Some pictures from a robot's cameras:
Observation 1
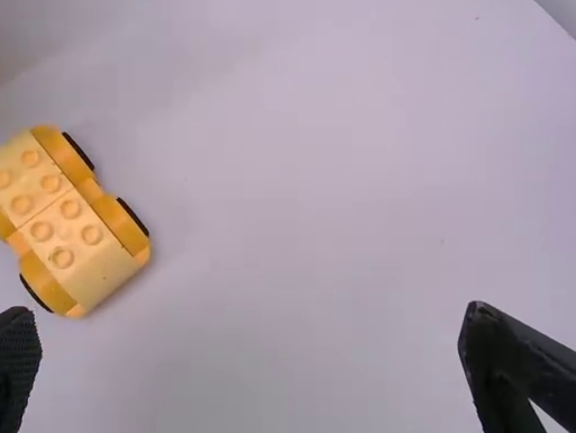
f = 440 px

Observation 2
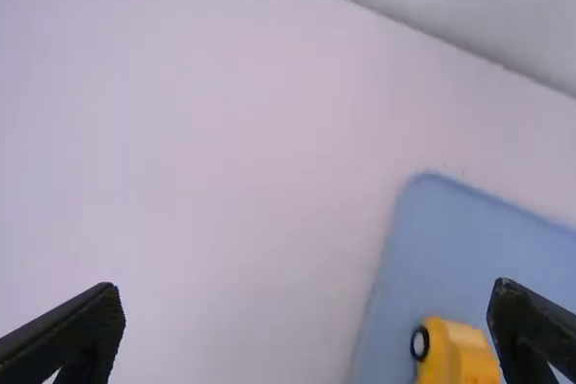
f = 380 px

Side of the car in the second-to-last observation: left.
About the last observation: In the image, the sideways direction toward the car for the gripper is right.
